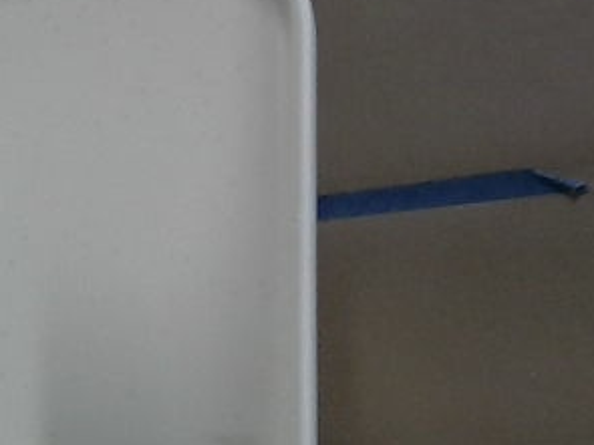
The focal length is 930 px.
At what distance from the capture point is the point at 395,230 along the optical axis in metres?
0.347

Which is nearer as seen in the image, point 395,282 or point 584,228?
point 584,228

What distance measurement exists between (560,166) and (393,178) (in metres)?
0.059

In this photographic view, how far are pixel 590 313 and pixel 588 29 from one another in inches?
3.84

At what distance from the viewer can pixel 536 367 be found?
324mm

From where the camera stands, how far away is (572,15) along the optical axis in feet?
1.089

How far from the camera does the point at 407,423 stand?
1.107 ft

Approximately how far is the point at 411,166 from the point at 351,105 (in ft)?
0.112

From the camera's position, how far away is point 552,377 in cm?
32.1

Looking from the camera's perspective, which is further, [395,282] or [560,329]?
[395,282]

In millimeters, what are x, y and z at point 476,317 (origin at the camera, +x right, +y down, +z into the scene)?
(62, 33, 333)

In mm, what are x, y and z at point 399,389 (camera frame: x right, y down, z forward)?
(37, 60, 340)

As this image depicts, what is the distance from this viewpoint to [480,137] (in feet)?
1.114

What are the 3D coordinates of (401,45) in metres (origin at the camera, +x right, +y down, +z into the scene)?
(0.039, -0.067, 0.355)

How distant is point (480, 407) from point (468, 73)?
11.9 cm

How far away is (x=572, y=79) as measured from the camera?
329 mm

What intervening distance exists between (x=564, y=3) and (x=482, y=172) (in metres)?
0.065

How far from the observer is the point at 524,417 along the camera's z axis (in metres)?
0.323

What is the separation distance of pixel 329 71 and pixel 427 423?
0.452 ft

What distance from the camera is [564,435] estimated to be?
31.7 centimetres
